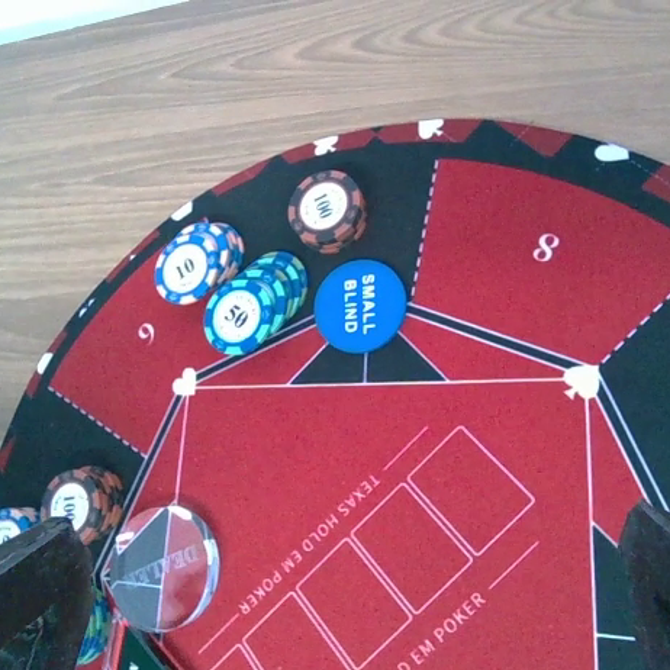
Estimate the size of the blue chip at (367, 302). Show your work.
Actual span ~ 4.8 cm
Edges: (318, 327), (402, 285)
Span in the image = sqrt((402 - 318)**2 + (327 - 285)**2) = 94 px
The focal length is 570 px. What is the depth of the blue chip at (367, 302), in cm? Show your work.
Distance from the camera = focal length * actual span / span in the image = 570 * 4.8 / 94 = 29.1 cm
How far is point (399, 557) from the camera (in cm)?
25.5
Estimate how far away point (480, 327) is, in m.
0.266
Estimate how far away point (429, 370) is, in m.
0.269
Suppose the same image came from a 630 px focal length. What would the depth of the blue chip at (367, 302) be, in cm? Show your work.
Distance from the camera = focal length * actual span / span in the image = 630 * 4.8 / 94 = 32.2 cm
